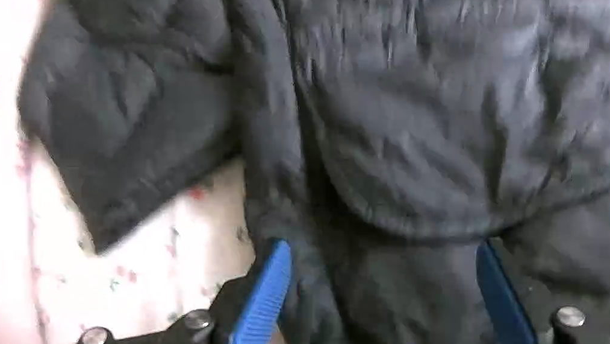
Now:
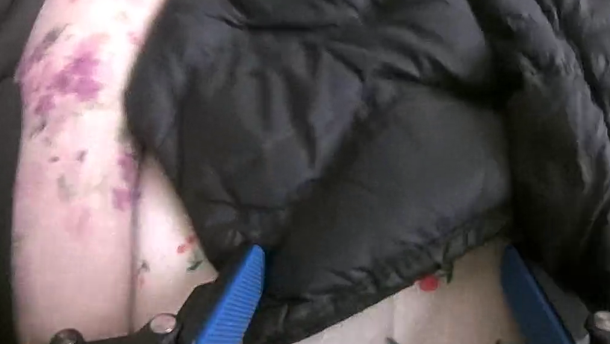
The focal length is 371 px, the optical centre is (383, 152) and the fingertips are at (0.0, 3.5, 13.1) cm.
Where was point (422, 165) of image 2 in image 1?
[180, 118]
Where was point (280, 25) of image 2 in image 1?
[109, 39]
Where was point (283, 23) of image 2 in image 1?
[111, 37]
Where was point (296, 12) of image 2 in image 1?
[118, 29]
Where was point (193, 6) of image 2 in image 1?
[58, 31]
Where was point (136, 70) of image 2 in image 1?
[24, 81]
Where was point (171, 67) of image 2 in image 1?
[46, 74]
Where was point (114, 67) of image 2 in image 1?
[10, 80]
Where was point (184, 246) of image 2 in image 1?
[60, 197]
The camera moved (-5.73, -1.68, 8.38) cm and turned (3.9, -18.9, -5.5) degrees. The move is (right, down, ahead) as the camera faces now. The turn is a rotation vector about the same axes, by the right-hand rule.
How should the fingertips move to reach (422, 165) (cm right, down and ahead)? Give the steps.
In image 1: (180, 118)
Lens distortion: too large to triangulate
Estimated depth: about 11.3 cm
Right of the camera = (x - centre x) * depth / focal length = (422 - 383) * 11.3 / 371 = 1.2 cm
Down from the camera = (y - centre y) * depth / focal length = (165 - 152) * 11.3 / 371 = 0.4 cm
From the fingertips = (right, down, depth) - fingertips = (1.2, 0.4, 11.3) - (0.0, 3.5, 13.1) = (1.2, -3.1, -1.8) cm
Between the fingers? no
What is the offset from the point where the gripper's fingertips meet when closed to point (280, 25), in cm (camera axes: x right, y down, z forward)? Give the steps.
In image 1: (109, 39)
Lens distortion: too large to triangulate
Estimated depth: about 13.9 cm
Right of the camera: about -4.2 cm
Down from the camera: about -5.1 cm
From the fingertips = (right, down, depth) - fingertips = (-4.2, -5.1, 13.9) - (0.0, 3.5, 13.1) = (-4.2, -8.6, 0.8) cm
Between the fingers? no
